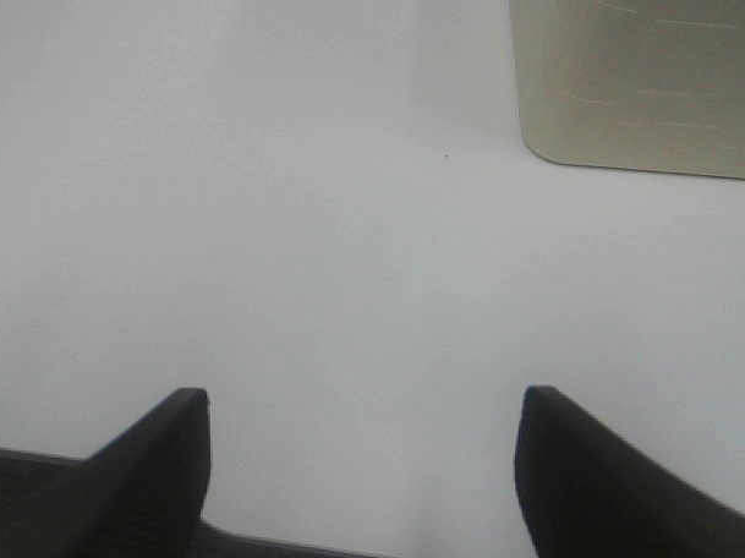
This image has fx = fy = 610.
Q: Give the straight-line distance between the beige box at pixel (639, 86) and the tool tip. Measure in inches.
A: 14.2in
